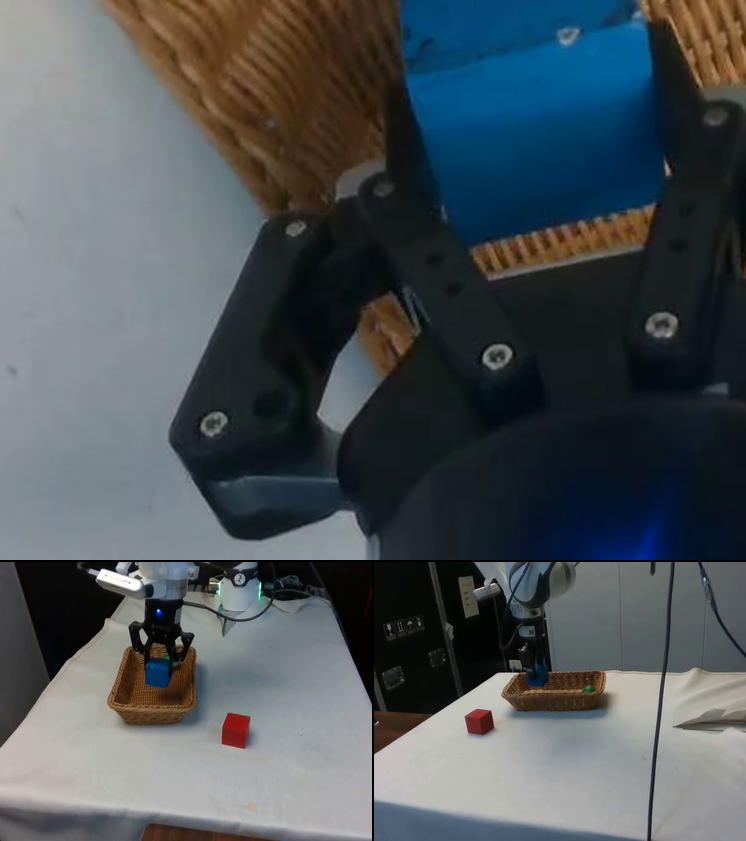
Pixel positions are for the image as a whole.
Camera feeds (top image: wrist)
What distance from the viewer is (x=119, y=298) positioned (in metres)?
0.396

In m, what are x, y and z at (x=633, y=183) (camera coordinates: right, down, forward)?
(0.050, -0.018, 0.211)

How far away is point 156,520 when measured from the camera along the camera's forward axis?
46.7 cm

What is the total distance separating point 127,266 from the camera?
0.388 m

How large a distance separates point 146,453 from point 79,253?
3.88 inches

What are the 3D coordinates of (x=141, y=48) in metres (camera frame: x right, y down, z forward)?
(-0.058, -0.058, 0.278)

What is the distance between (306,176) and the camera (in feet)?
1.016

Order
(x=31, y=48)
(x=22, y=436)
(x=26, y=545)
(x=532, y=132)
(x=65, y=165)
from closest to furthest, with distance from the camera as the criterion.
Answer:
(x=532, y=132) → (x=31, y=48) → (x=65, y=165) → (x=22, y=436) → (x=26, y=545)

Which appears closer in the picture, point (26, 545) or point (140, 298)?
point (140, 298)

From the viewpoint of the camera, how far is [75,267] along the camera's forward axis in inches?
15.21

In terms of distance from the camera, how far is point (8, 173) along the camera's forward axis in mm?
362

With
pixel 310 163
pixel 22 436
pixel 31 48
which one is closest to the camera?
pixel 310 163

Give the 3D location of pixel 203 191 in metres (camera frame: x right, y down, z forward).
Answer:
(-0.057, -0.030, 0.373)

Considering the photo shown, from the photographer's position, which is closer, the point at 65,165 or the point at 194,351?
the point at 65,165

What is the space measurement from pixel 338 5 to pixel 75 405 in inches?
7.53

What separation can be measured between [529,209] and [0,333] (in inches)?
9.78

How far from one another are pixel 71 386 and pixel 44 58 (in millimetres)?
133

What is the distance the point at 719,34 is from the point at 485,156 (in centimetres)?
17.5

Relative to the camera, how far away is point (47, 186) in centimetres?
36.6

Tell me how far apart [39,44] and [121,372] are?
13.2cm

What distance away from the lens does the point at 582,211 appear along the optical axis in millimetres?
216

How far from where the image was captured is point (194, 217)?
379 mm
